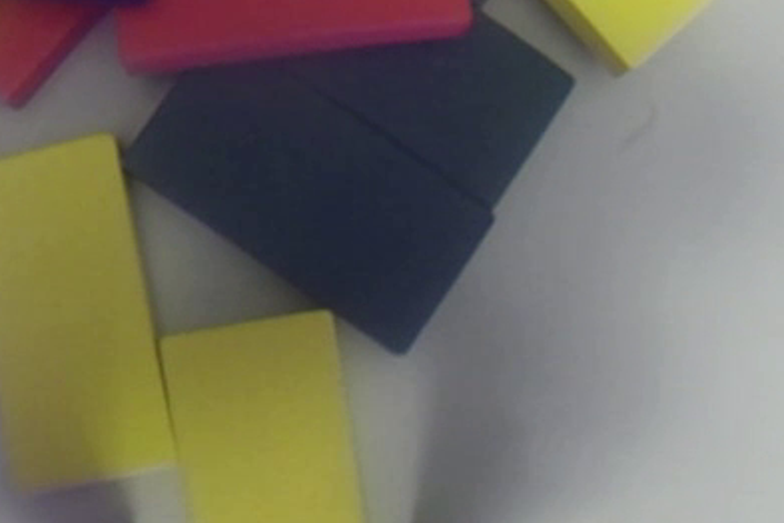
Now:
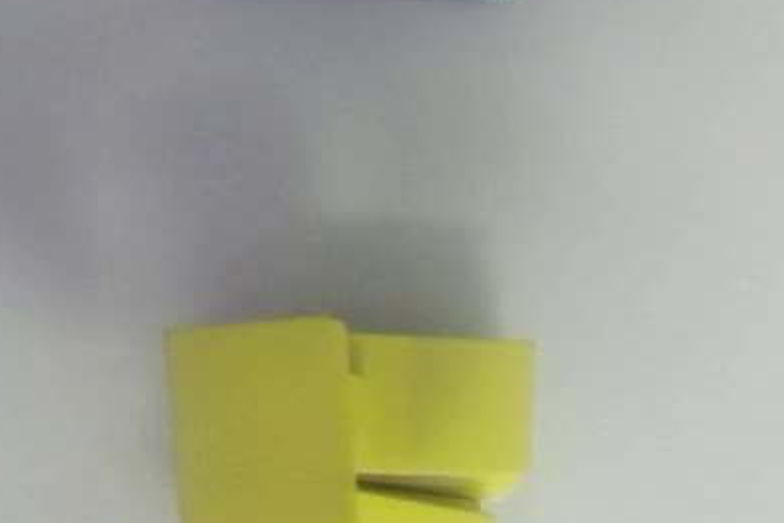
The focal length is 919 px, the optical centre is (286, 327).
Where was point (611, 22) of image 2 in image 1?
out of view
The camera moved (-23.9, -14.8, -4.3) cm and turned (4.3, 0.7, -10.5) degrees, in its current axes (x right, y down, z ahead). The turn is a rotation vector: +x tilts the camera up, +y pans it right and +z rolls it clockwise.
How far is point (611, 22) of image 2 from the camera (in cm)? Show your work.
In image 1: out of view, so can't triangulate
Depth ≈ 16.5 cm
